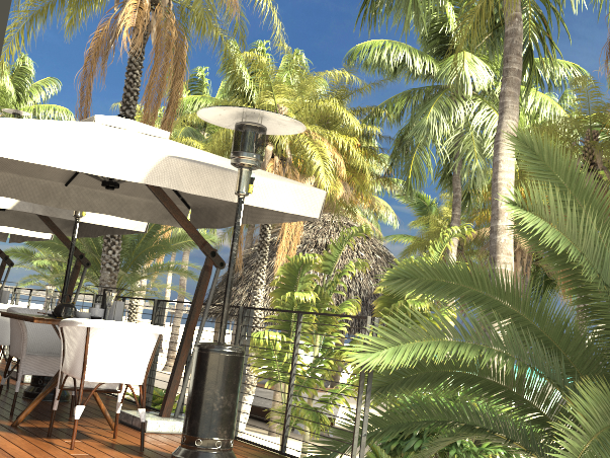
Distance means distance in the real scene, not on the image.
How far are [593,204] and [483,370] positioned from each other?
1.67 meters

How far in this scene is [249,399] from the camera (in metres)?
23.1

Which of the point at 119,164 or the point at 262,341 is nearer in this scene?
the point at 119,164

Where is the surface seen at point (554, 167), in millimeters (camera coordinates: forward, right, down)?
(6686, 1897, -462)

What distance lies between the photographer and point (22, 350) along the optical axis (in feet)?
23.1

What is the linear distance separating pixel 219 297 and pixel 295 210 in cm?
1973

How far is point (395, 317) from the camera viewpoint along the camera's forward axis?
1365 centimetres

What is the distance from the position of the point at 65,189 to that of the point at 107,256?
12.6m

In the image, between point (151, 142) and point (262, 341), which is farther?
point (262, 341)

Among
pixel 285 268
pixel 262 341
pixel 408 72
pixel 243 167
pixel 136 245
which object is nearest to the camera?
pixel 243 167

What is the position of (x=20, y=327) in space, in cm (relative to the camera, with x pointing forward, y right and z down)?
(711, -217, 75)

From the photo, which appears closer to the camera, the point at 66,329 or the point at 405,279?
the point at 66,329

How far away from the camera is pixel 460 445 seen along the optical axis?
459 inches

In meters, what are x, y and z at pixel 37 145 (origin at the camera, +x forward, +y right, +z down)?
(5.50, -1.60, -0.51)

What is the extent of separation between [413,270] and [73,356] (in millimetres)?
2692

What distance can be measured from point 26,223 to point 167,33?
986cm

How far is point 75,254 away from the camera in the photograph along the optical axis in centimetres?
1022

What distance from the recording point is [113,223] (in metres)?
9.25

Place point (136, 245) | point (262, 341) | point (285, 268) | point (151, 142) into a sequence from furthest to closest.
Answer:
1. point (136, 245)
2. point (285, 268)
3. point (262, 341)
4. point (151, 142)

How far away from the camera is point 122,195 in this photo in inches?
325

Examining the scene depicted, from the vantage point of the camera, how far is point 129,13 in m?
19.8

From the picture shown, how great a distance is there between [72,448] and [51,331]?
2.18 meters

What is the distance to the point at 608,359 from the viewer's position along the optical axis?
6.63 m
